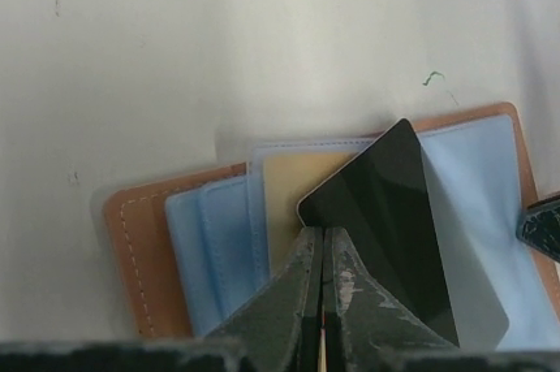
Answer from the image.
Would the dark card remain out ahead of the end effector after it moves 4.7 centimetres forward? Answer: No
